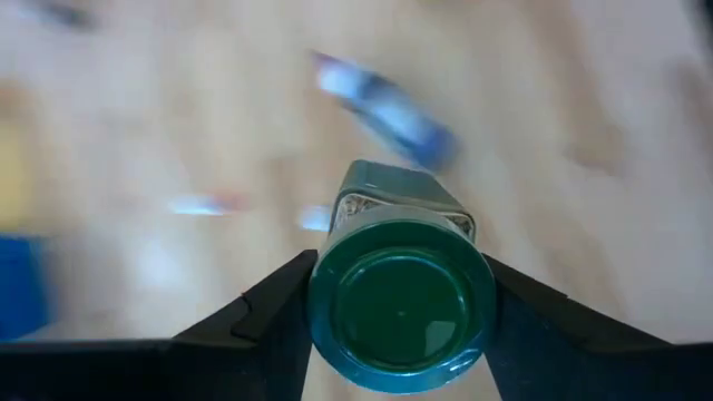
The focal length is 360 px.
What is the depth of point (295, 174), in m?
0.30
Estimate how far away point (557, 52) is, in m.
0.25
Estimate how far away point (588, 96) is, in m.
0.25
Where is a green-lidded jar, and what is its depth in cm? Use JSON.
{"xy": [402, 300], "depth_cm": 8.0}
